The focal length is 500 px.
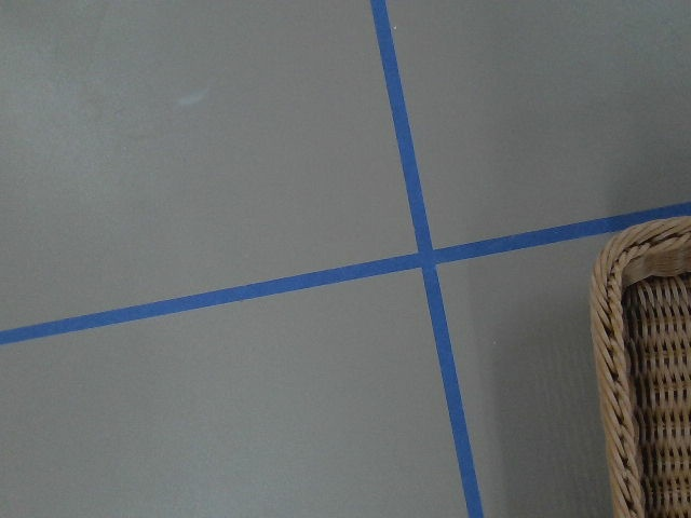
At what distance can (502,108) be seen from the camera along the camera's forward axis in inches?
13.41

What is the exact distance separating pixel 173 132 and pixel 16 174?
128mm

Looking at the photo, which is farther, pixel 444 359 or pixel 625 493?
pixel 444 359

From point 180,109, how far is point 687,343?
37.4 centimetres

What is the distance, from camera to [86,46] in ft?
1.224

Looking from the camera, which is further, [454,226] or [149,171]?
[149,171]

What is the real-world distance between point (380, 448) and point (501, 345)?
11.0 centimetres

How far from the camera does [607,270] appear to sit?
26.7 cm

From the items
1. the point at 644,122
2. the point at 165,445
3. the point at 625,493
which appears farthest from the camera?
the point at 165,445

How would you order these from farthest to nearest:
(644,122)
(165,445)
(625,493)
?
1. (165,445)
2. (644,122)
3. (625,493)

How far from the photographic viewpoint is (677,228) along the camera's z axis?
0.864 ft

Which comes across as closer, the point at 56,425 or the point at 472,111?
the point at 472,111

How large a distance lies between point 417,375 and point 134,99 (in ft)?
0.939

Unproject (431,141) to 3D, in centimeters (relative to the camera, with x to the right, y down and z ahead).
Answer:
(5.9, -8.2, 34.6)

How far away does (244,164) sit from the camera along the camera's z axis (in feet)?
1.182

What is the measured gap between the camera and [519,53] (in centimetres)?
33.9

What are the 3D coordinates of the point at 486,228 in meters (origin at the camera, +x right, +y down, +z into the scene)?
(0.096, -0.022, 0.342)

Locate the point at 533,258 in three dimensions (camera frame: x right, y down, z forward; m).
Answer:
(0.127, -0.002, 0.338)

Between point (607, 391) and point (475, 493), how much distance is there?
128 millimetres

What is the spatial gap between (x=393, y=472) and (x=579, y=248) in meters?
0.199

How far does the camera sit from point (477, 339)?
1.124 feet

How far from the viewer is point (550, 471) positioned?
337 mm

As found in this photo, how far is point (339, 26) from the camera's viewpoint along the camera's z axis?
35.3 centimetres
